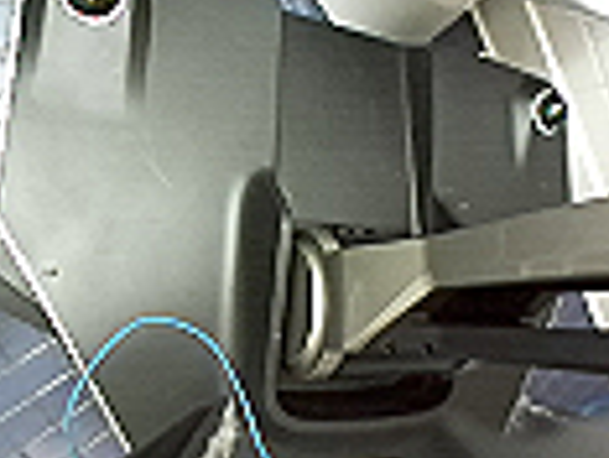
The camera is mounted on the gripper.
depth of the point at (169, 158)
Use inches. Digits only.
15.6

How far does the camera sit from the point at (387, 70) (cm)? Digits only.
56.5

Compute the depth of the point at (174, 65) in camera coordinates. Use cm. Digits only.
40.8

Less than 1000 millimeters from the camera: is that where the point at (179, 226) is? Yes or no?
yes

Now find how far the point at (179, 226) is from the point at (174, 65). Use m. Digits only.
0.143

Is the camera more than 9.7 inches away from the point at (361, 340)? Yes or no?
yes

